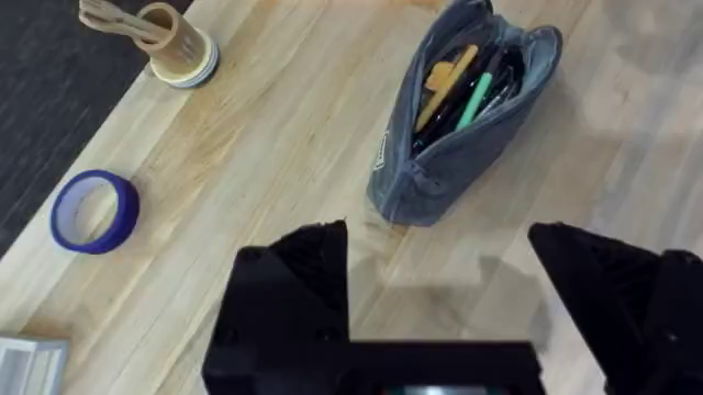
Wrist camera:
How much distance separates the camera from the surface at (80, 57)? Tell me briefly.
=> 68.9 inches, roughly.
distance the bag at (441, 165) and the surface at (80, 57)
Tell me briefly.
=> Roughly 77.6 inches in a straight line.
Seen from the camera, which is farther off, the surface at (428, 25) or the bag at (441, 165)? Answer in a sentence.
=> The surface at (428, 25), it's more distant.
What's the distance to the surface at (168, 348) from the camera position? Answer in a sentence.
=> The camera is 16.5 inches from the surface at (168, 348).
Is the surface at (404, 18) at a shallower depth than the surface at (31, 37)?
=> yes
